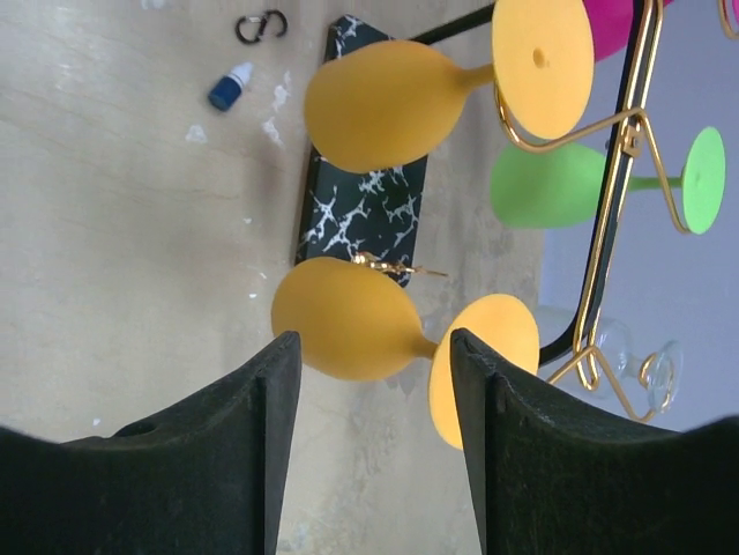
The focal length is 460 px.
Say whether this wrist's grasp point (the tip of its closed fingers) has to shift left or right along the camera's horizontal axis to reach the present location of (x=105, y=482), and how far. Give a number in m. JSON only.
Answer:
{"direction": "left", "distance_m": 0.028}

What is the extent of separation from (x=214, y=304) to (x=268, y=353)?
32.2cm

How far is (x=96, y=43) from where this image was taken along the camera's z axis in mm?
340

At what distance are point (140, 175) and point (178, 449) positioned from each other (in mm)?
371

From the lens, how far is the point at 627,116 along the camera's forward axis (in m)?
0.266

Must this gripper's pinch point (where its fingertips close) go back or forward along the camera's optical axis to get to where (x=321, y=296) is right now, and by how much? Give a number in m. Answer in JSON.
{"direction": "forward", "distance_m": 0.134}

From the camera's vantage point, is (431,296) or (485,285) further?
(485,285)

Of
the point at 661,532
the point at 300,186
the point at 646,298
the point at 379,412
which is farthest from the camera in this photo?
the point at 646,298

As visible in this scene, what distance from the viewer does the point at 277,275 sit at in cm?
45.1

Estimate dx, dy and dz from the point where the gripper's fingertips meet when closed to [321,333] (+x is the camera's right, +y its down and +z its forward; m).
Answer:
(-0.033, 0.015, 0.128)

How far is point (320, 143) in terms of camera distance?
0.310 meters

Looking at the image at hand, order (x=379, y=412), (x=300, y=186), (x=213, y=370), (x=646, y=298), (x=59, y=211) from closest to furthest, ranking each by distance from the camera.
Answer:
(x=59, y=211), (x=213, y=370), (x=300, y=186), (x=379, y=412), (x=646, y=298)

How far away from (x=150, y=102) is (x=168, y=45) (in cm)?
5.0

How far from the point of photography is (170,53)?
37.1cm

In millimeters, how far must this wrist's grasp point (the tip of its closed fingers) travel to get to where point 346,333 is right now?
120

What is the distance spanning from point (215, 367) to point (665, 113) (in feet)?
2.052

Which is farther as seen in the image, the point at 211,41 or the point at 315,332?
the point at 211,41

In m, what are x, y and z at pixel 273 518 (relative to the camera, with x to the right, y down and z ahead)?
(-0.024, 0.055, 0.106)

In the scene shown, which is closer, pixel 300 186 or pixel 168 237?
pixel 168 237

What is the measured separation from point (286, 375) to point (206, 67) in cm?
36.2

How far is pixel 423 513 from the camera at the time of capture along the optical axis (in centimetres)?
61.7

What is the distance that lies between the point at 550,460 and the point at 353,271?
23.5cm

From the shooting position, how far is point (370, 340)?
0.862ft

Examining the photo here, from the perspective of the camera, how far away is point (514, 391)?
0.292 ft

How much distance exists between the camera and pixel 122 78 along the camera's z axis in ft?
1.159

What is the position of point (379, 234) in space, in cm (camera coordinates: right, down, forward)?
(0.2, -5.4, 49.6)

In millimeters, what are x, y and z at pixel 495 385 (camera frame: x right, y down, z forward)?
(25, 21, 94)
